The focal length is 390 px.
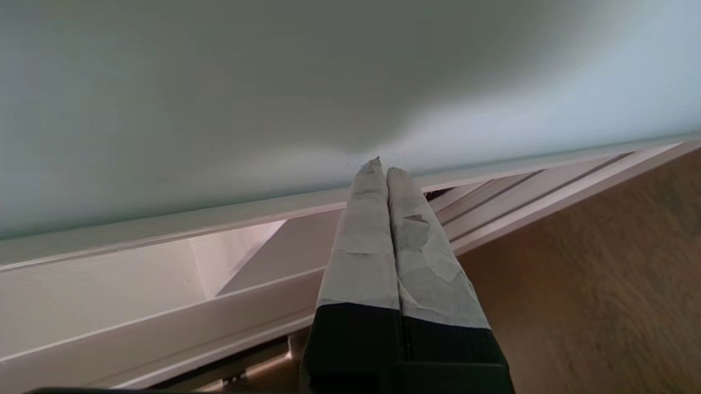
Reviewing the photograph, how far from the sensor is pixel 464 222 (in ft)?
2.726

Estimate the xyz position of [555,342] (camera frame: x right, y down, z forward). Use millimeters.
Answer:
(416, 295, 776)

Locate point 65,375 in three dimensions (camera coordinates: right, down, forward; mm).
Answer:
(-521, 328, 701)

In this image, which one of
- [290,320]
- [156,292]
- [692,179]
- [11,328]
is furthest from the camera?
[290,320]

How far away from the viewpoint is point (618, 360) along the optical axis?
2.250ft

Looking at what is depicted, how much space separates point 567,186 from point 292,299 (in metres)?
0.678

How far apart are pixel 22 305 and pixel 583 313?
1041mm

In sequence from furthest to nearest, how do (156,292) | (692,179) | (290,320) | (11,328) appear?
(290,320), (156,292), (11,328), (692,179)

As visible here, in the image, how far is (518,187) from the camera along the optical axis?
2.366 feet

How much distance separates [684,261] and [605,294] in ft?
0.445

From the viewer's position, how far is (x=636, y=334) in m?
0.659

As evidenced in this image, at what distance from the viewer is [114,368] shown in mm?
741

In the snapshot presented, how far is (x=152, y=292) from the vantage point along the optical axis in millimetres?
812

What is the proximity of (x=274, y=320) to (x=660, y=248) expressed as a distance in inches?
31.02

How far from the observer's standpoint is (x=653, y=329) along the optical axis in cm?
63.9

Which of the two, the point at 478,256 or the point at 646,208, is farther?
the point at 478,256

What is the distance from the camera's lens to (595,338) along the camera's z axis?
712mm

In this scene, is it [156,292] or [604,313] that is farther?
[156,292]

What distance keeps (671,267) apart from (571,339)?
231 mm

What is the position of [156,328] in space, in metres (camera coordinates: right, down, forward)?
(-0.408, 0.278, 0.807)

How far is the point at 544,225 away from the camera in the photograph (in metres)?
0.767

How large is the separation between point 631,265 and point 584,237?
84 millimetres
